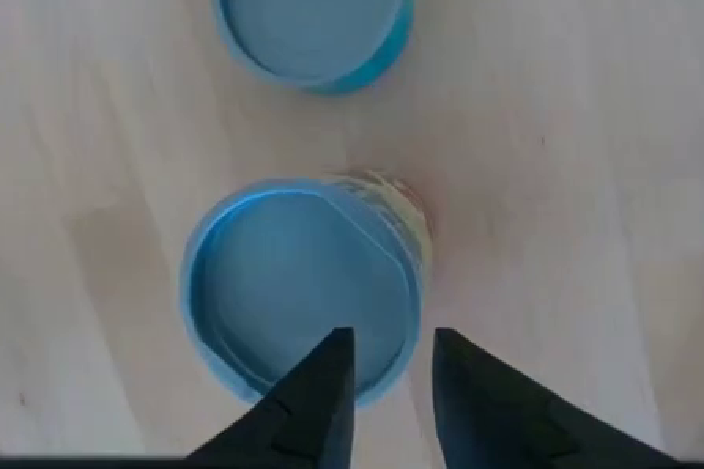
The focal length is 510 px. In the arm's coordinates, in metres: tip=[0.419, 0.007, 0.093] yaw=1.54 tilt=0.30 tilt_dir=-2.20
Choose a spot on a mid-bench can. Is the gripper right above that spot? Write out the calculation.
Mid-bench can: at (303, 288)
Going straight down, the gripper lands at: (408, 325)
Error right in the picture ≈ -0.028 m
Error up in the picture ≈ 0.007 m
Picture right, in the arm's axes = (cos(yaw), sin(yaw)) = (cos(1.54), sin(1.54)) = (0.031, 1.000)
Picture up, in the arm's axes = (-sin(yaw), cos(yaw)) = (-1.000, 0.031)
Move = error right × picture right + error up × picture up = -0.028 × (0.031, 1.000) + 0.007 × (-1.000, 0.031) = (-0.008, -0.028) m
New position = tip + move = (0.419, 0.007) + (-0.008, -0.028) = (0.411, -0.021) m
Distance to move = √((-0.008)² + (-0.028)²) = 0.029 m
Lined up (within 0.02 m)? 0.029 ≥ 0.02, so no
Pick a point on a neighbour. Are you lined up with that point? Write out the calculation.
Neighbour: at (312, 27)
Going straight down, the gripper lands at: (408, 325)
Error right in the picture ≈ -0.041 m
Error up in the picture ≈ 0.085 m
Picture right, in the arm's axes = (cos(yaw), sin(yaw)) = (cos(1.54), sin(1.54)) = (0.031, 1.000)
Picture up, in the arm's axes = (-sin(yaw), cos(yaw)) = (-1.000, 0.031)
Move = error right × picture right + error up × picture up = -0.041 × (0.031, 1.000) + 0.085 × (-1.000, 0.031) = (-0.086, -0.038) m
New position = tip + move = (0.419, 0.007) + (-0.086, -0.038) = (0.333, -0.031) m
Distance to move = √((-0.086)² + (-0.038)²) = 0.094 m
Lined up (within 0.02 m)? 0.094 ≥ 0.02, so no
